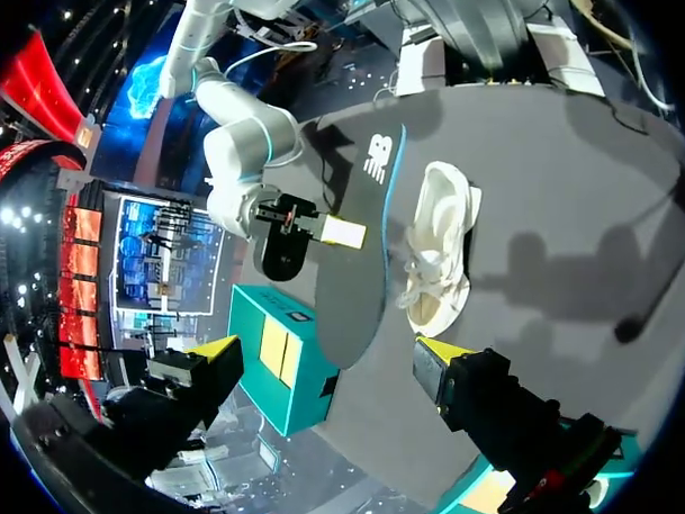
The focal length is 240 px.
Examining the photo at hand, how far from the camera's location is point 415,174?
1.530 ft

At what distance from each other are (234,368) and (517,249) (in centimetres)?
41.4

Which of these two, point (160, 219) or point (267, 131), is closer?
point (267, 131)

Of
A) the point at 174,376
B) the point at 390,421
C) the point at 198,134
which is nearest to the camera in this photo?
the point at 174,376

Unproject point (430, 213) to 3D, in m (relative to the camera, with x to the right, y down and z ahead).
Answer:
(0.150, -0.074, 0.383)

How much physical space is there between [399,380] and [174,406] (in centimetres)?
46.9

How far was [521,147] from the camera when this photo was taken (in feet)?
1.019

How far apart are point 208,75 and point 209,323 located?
4.179m

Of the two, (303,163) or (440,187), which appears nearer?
(440,187)

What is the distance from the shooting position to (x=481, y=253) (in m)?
0.362

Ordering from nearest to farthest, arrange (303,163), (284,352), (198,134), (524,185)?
(524,185) → (284,352) → (303,163) → (198,134)

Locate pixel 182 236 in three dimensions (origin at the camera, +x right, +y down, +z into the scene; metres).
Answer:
(-3.308, -0.413, 4.142)

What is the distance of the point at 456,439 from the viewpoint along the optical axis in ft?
1.064

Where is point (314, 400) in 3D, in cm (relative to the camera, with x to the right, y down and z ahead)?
(-6.6, 34.9, 50.0)

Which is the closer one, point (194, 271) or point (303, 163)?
point (303, 163)

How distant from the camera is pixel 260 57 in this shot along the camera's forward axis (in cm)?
207.5

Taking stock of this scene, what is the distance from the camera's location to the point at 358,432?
1.572ft

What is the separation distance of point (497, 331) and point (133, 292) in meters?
6.502

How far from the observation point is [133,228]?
3.720 meters

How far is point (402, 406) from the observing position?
1.378 ft

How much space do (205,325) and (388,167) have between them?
4.611m

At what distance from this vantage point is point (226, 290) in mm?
3238

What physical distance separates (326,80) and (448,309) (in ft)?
8.393
